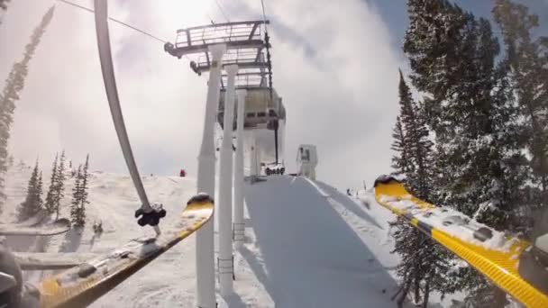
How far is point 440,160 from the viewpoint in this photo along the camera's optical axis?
1216 cm

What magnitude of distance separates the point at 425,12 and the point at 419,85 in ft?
8.43

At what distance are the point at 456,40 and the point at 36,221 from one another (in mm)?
12451

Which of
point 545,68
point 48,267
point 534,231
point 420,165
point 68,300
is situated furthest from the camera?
point 420,165

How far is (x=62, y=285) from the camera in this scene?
2.61m

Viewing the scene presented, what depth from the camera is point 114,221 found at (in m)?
24.1

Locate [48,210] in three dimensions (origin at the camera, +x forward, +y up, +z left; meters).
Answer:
(25.22, -3.94, 15.78)

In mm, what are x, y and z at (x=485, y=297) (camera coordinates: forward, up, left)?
(10188, -4058, -5967)

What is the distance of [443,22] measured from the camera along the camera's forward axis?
12047 millimetres

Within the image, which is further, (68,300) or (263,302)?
(263,302)

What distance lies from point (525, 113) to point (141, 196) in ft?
40.7

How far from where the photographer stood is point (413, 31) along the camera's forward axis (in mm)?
13578

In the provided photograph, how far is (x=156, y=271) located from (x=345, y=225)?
13.9 m

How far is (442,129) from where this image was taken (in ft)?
39.8

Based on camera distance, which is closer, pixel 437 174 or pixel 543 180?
pixel 543 180

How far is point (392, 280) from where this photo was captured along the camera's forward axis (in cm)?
1939

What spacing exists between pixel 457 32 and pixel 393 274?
13459 mm

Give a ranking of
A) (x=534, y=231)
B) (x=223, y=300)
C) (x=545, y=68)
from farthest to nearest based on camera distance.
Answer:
(x=223, y=300) → (x=545, y=68) → (x=534, y=231)

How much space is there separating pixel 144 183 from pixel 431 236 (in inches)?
1338

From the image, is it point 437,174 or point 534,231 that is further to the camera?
point 437,174

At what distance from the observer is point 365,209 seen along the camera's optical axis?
3041 cm

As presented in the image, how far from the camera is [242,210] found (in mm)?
20766

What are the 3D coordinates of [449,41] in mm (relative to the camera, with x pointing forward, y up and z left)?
(11828, 3678, -5746)
